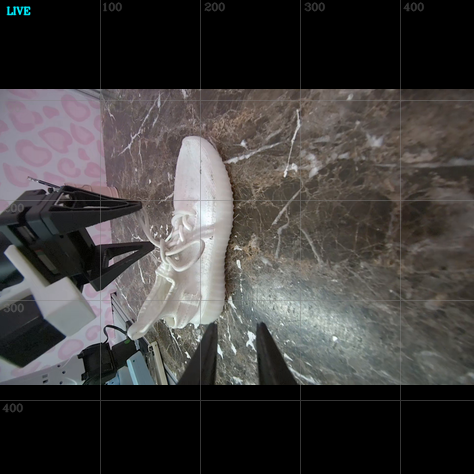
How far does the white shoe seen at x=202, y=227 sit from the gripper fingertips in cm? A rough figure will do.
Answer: The white shoe seen at x=202, y=227 lies roughly 14 centimeters from the fingertips.
